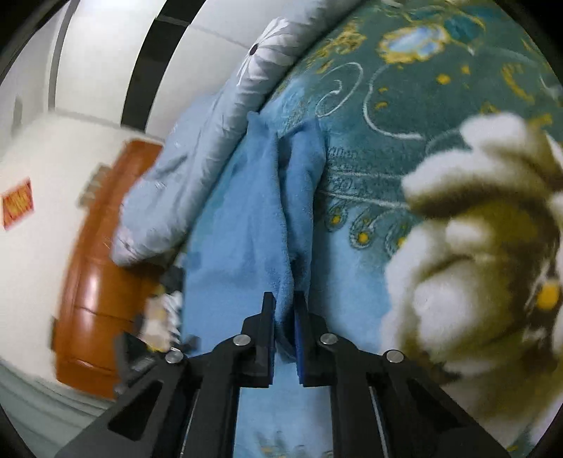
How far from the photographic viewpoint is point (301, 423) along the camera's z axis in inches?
4.33

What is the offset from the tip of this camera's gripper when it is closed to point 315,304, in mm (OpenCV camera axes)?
(22, 5, 8)

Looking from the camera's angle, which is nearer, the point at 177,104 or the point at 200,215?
the point at 200,215

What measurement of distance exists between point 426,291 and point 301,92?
0.941ft

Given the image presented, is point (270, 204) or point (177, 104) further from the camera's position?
point (177, 104)

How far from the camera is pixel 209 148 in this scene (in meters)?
0.467

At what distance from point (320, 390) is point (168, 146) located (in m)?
1.205

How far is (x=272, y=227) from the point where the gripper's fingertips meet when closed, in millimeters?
50

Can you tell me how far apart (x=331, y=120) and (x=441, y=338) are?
0.617 ft

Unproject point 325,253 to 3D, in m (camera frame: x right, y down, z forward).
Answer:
(0.030, 0.007, 0.142)

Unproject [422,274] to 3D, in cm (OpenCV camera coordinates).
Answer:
(6.4, 1.5, 8.2)

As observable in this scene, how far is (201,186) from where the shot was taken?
53.7 centimetres

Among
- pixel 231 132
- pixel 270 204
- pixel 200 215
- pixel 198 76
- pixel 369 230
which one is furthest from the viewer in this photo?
pixel 198 76

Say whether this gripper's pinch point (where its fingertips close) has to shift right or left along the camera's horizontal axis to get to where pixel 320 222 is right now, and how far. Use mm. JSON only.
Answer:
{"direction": "right", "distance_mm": 28}

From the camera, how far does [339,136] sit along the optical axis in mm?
160

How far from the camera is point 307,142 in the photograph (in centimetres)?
17.3

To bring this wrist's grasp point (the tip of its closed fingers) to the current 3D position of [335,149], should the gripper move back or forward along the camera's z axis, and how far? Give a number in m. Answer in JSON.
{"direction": "forward", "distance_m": 0.031}

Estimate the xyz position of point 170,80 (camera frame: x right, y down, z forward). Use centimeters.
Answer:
(-82.2, -120.2, 111.5)

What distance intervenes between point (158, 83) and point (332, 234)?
1.818m

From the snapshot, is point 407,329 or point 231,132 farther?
point 231,132

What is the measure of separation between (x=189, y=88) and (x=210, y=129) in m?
1.208

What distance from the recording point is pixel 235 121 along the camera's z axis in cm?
39.9

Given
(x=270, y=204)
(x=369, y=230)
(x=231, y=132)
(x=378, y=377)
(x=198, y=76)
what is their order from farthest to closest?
(x=198, y=76)
(x=231, y=132)
(x=270, y=204)
(x=369, y=230)
(x=378, y=377)

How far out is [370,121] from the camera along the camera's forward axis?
13.2cm

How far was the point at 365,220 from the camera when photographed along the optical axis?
120 millimetres

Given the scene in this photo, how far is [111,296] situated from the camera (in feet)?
2.563

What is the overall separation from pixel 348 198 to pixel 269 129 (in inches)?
9.10
